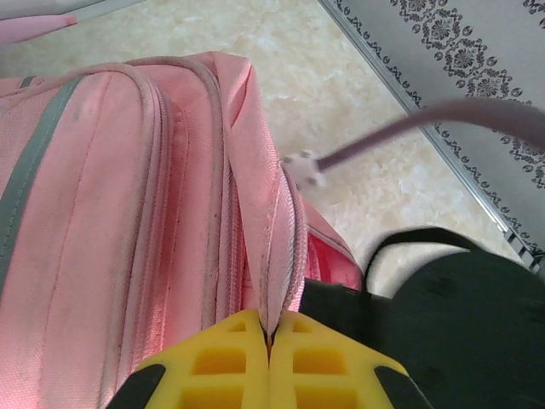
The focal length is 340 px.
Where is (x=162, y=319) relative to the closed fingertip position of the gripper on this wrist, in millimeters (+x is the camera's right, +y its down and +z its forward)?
(-45, 13, 48)

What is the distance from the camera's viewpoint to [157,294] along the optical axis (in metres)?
0.143

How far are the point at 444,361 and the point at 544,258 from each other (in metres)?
0.675

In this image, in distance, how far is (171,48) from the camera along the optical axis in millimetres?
451

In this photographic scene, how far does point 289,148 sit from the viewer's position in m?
0.466

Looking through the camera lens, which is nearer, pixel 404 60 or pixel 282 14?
pixel 282 14

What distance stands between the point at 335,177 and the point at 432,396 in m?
0.400

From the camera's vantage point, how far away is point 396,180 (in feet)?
1.680

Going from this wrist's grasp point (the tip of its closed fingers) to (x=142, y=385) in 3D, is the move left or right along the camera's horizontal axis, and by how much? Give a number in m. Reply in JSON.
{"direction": "left", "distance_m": 0.022}

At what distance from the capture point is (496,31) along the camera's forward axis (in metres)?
0.478

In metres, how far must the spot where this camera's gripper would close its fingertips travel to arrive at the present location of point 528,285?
0.076

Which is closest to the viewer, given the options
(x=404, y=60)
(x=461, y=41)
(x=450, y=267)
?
(x=450, y=267)

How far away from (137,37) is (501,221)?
653 millimetres

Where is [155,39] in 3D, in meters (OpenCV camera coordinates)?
(-0.150, -0.225, 0.447)

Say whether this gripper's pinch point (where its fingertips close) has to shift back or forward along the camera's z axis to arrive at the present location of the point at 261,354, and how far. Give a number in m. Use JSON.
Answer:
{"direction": "back", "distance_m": 0.026}

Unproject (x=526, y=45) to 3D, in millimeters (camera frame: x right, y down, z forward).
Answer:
(362, -225, 462)

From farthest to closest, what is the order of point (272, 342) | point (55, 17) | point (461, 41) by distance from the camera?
point (461, 41) > point (55, 17) > point (272, 342)

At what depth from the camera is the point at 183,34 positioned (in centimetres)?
46.3

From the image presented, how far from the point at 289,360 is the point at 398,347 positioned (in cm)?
4.8

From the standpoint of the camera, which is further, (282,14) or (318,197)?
(282,14)

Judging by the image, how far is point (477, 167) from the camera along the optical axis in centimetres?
61.1

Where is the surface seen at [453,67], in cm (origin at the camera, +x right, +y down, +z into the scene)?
(30.8, -23.0, 54.8)

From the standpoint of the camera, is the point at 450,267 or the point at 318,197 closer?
the point at 450,267

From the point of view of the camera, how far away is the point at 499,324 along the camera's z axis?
94 millimetres

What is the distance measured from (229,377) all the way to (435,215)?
0.531 meters

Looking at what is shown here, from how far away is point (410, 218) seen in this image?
0.500 meters
